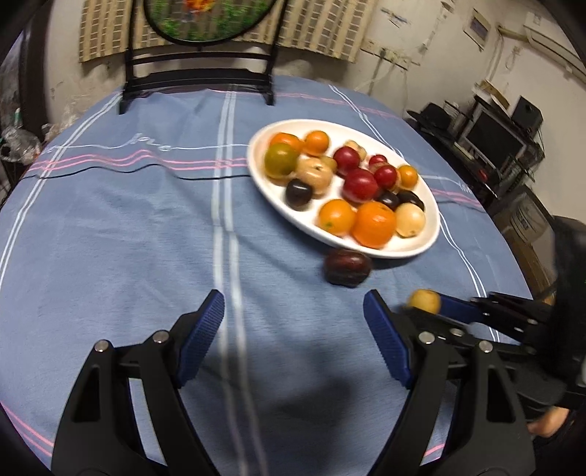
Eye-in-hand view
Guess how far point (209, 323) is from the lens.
9.3 cm

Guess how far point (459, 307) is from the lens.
13.9 cm

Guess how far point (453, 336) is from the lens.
10.2 cm

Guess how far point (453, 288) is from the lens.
21.5 cm

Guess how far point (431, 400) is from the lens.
4.0 cm

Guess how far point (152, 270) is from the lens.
15.6 cm

